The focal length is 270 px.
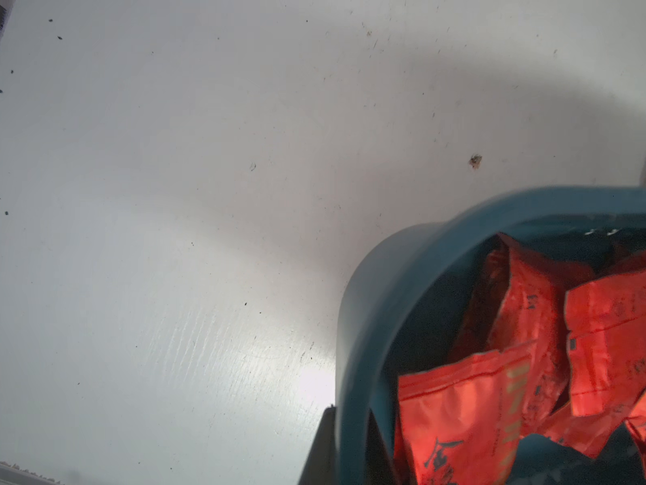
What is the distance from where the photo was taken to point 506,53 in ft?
0.67

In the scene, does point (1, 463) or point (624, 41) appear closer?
point (1, 463)

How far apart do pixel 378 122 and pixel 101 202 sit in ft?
0.67

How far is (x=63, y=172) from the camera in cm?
18.6

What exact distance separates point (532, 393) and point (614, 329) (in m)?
0.04

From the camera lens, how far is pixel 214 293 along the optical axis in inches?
7.65

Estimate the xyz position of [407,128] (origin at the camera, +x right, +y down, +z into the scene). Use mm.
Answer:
(62, -78, 201)

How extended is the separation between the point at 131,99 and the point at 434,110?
8.50 inches

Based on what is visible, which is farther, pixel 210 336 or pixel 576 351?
pixel 210 336

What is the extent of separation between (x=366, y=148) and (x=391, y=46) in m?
0.07

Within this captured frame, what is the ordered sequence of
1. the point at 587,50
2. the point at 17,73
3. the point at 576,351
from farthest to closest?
the point at 587,50
the point at 17,73
the point at 576,351

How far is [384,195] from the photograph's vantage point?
20.1 centimetres

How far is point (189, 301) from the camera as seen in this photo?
193 mm

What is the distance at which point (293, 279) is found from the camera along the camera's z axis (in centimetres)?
19.8

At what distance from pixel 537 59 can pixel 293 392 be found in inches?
11.60

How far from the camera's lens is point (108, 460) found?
194mm

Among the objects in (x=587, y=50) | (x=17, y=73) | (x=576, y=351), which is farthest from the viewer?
(x=587, y=50)

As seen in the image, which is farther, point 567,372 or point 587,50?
point 587,50

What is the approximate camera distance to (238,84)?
0.632 feet

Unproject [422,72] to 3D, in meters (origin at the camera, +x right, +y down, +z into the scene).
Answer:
(0.072, -0.115, 0.200)

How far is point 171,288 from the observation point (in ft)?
0.63

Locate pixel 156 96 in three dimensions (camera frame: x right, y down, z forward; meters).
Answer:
(-0.117, -0.095, 0.189)

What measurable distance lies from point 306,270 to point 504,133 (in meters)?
0.18
